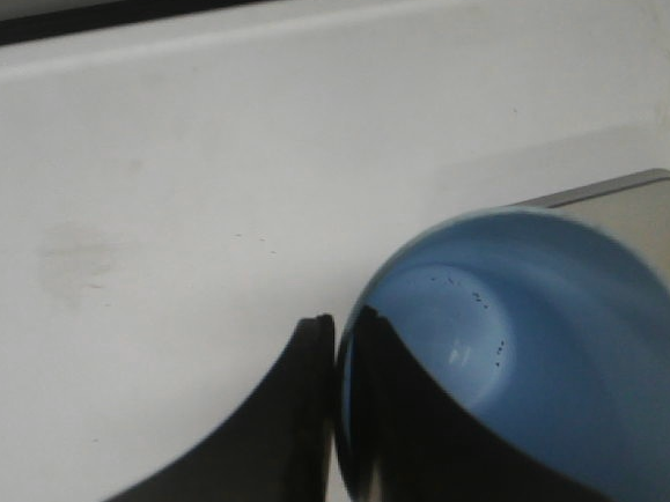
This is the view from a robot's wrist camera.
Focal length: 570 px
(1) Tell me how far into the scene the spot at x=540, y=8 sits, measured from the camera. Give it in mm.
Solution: ~342 millimeters.
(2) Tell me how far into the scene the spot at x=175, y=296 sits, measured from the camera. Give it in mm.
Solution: ~302 millimeters.
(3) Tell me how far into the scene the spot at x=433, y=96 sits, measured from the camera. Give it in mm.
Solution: ~328 millimeters.
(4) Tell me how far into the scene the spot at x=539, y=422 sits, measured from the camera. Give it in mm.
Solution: ~169 millimeters.
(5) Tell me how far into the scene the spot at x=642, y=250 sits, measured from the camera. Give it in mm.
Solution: ~275 millimeters.
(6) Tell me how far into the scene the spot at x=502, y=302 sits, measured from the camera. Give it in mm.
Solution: ~183 millimeters.
